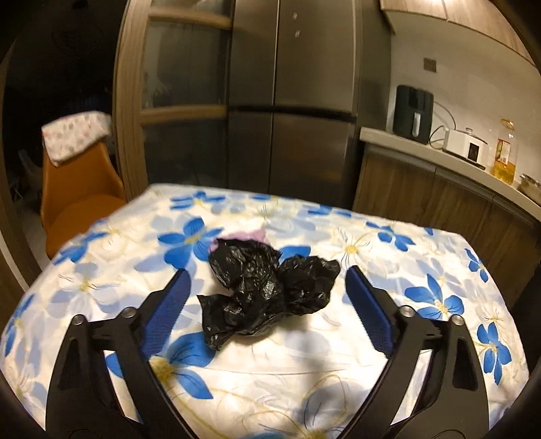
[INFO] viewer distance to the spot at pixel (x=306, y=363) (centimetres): 13
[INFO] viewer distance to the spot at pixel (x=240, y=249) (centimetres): 16
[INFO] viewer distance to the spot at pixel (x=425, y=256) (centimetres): 27
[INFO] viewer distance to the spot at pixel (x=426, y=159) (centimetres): 58
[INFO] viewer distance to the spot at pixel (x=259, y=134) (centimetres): 95
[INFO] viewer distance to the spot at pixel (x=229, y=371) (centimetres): 12
